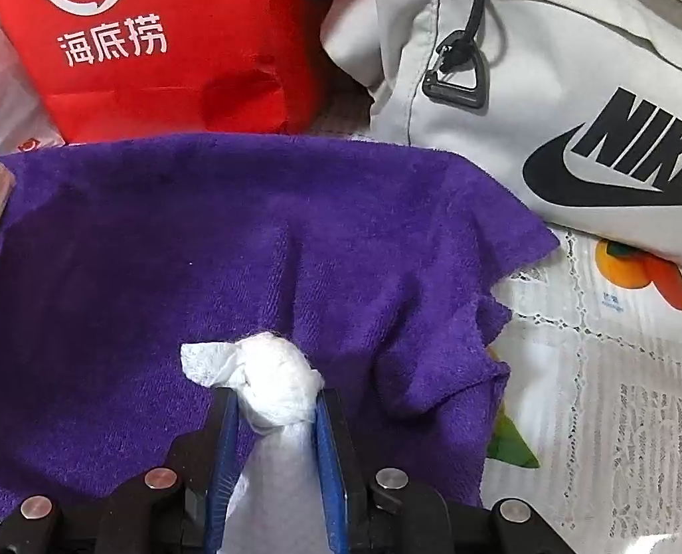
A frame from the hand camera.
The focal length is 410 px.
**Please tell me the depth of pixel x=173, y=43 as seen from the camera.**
7.7 inches.

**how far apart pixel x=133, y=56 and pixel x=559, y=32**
9.4 inches.

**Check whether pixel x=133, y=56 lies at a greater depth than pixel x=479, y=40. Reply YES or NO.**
YES.

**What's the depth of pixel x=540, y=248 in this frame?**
7.6 inches.

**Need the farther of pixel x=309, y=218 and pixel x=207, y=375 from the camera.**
Pixel x=309, y=218.

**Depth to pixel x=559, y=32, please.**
5.7 inches.

